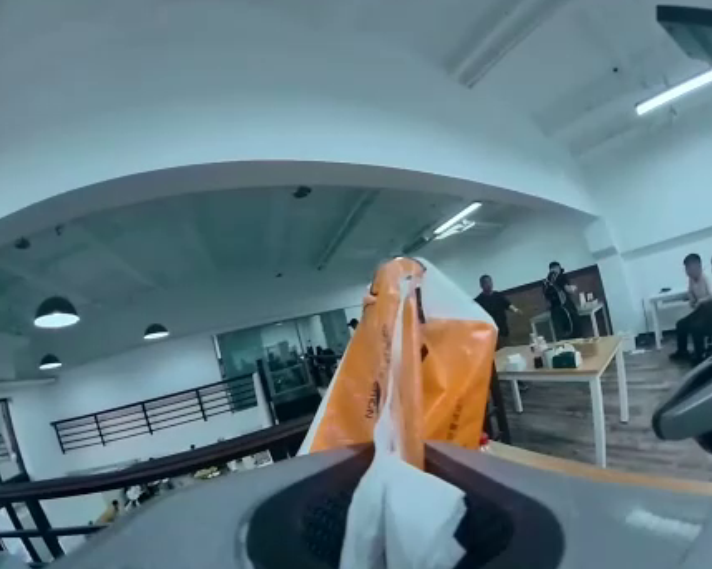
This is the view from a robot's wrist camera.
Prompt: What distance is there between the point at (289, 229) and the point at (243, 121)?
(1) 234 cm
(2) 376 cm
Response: 2

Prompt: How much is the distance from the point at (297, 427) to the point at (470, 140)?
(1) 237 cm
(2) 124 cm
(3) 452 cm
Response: 1

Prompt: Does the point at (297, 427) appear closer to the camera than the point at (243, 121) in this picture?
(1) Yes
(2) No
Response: 1

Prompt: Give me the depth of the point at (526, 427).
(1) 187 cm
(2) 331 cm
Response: 1

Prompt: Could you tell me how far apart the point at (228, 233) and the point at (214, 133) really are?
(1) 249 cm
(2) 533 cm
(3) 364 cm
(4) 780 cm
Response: 3

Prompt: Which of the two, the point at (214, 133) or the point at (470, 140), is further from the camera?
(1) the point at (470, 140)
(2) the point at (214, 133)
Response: 1

